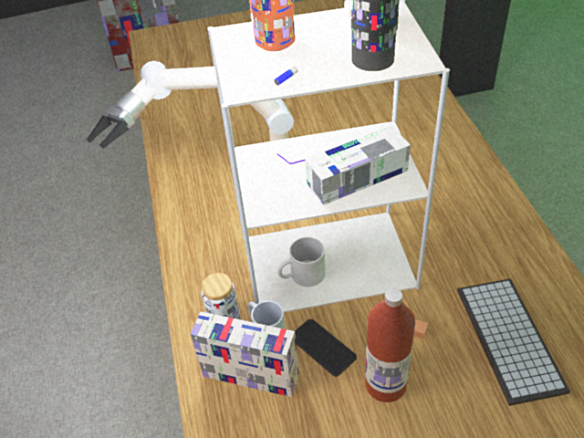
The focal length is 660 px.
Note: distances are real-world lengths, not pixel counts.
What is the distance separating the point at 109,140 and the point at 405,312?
83.5cm

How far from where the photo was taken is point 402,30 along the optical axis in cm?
121.4

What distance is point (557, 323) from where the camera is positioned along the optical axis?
1469 millimetres

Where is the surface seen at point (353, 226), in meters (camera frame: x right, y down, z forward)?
(0.159, 0.020, 1.699)

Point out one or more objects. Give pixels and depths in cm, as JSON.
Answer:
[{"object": "box", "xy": [246, 353], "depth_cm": 130.0}, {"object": "jar", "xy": [220, 296], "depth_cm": 138.7}]

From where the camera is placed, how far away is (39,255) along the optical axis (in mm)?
2618

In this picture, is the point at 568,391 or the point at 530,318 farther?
the point at 530,318

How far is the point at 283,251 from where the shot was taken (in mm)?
1655

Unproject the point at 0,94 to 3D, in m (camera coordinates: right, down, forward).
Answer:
(-1.516, -0.647, 3.412)

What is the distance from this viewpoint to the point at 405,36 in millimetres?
1201

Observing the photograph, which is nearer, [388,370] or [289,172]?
[388,370]

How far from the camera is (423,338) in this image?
146.1 cm

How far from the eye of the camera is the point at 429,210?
1362mm

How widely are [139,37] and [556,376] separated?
1.83 m

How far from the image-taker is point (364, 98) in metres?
2.09

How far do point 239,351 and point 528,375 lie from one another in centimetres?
60.3

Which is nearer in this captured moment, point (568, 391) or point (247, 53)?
point (247, 53)

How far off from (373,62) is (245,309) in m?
0.69
